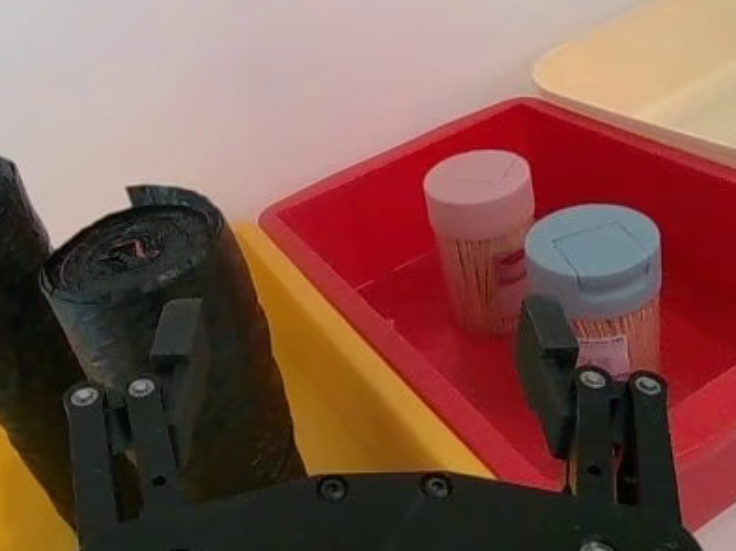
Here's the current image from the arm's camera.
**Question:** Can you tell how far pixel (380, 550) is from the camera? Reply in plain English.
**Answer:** Pixel (380, 550) is at a depth of 10.4 cm.

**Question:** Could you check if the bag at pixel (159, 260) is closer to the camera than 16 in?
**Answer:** Yep

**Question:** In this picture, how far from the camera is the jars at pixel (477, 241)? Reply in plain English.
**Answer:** Seen from the camera, the jars at pixel (477, 241) lies at a depth of 33.6 cm.

